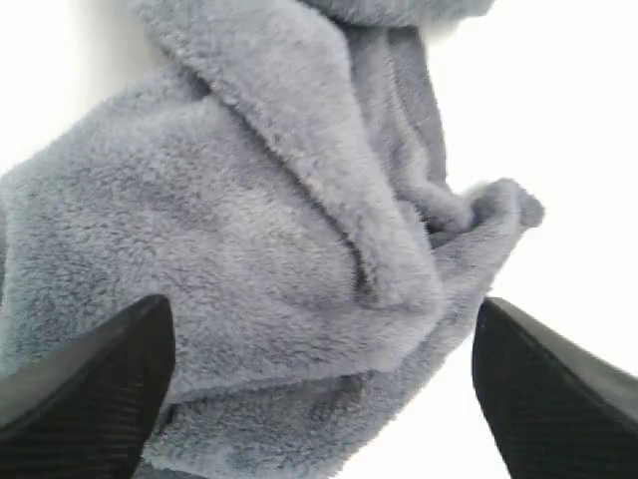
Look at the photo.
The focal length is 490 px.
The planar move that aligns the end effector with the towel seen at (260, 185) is one inch left and one inch up.
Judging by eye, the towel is six inches from the camera.
